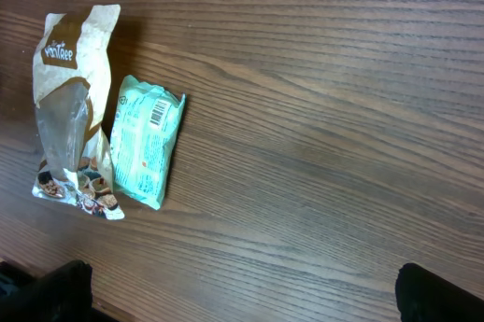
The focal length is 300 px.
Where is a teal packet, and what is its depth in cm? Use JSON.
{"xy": [149, 107], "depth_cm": 30.8}
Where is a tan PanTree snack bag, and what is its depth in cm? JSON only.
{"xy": [72, 71], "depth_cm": 29.8}
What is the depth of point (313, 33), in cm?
26.9
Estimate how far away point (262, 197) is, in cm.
31.4
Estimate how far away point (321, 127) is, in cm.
28.2
